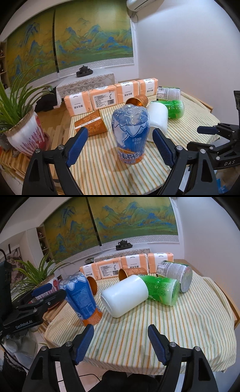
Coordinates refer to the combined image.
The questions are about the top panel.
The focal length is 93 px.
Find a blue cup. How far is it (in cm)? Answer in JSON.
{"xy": [130, 135], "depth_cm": 12.6}
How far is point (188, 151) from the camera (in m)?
0.059
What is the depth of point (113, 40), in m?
1.449
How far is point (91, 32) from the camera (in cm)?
124.2
